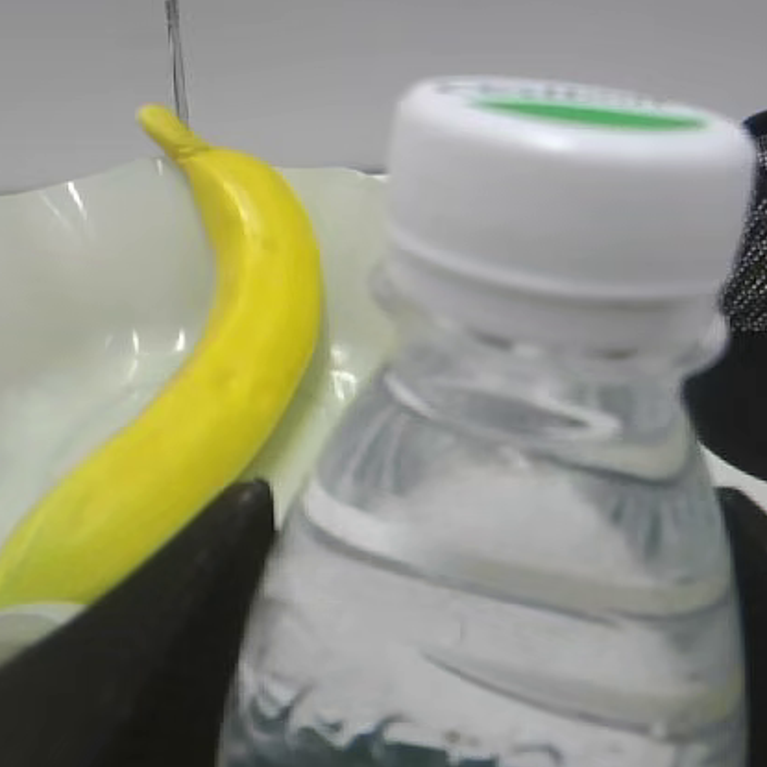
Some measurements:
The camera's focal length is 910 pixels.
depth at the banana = 23.6 cm
